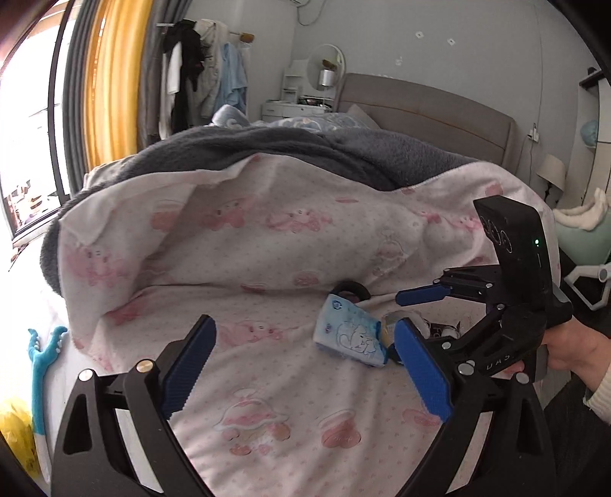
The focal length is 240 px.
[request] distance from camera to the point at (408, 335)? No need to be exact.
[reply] Relative to the camera, the point at (408, 335) sits at a depth of 10 centimetres.
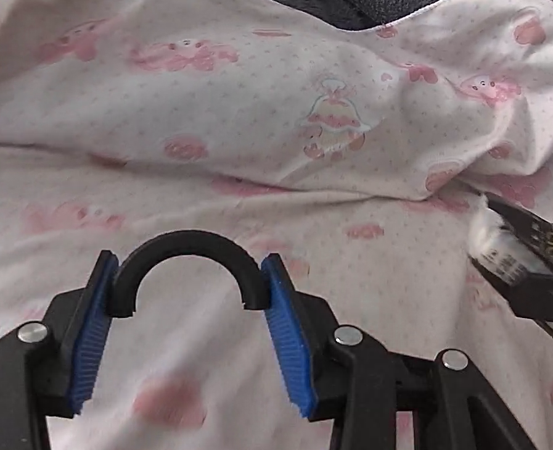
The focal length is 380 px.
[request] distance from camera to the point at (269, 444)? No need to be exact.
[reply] Relative to the camera, the point at (269, 444) sits at a depth of 14 centimetres.
